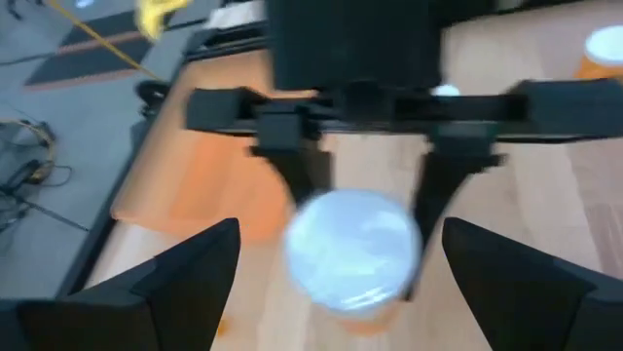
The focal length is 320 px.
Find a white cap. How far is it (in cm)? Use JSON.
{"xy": [353, 238], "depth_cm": 10.4}
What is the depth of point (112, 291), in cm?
6.0
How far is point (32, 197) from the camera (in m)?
2.018
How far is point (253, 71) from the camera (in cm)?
44.5
